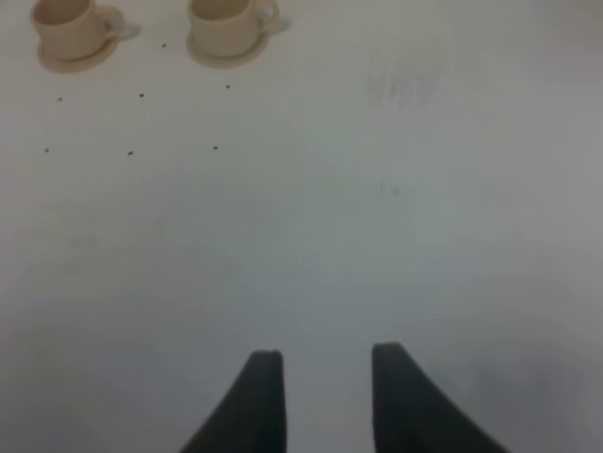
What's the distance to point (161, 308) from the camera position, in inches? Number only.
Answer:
14.2
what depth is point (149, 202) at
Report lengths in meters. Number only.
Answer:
0.411
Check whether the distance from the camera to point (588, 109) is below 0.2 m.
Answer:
no
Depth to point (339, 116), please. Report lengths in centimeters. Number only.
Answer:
44.1
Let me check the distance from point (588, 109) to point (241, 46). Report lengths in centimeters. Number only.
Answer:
27.6
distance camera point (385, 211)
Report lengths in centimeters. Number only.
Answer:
38.6
